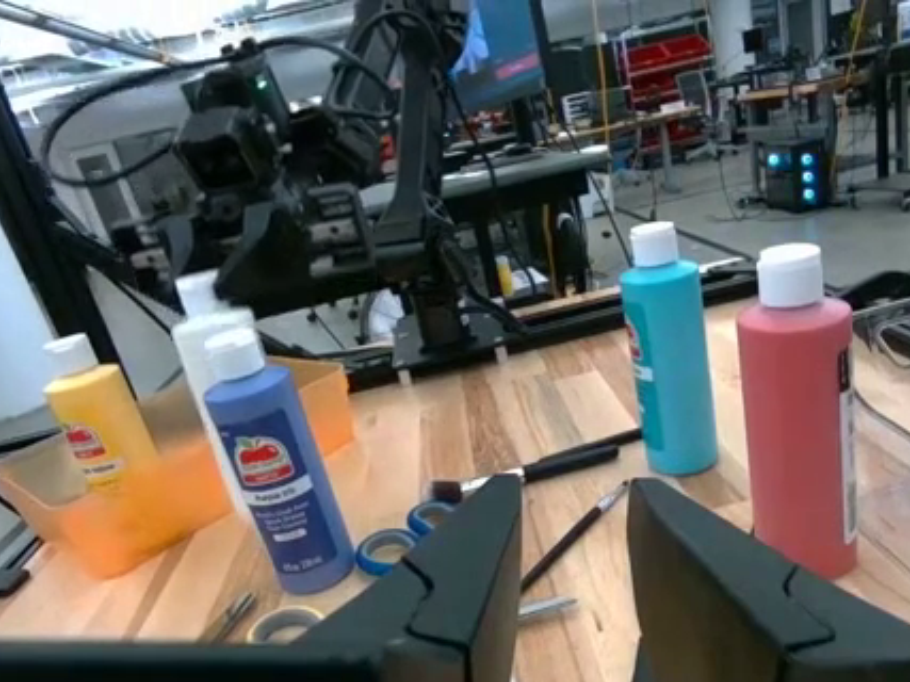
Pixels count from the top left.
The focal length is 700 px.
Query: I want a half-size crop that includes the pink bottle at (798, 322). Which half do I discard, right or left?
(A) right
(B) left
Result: (B) left
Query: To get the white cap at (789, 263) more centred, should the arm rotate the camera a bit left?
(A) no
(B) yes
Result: (A) no
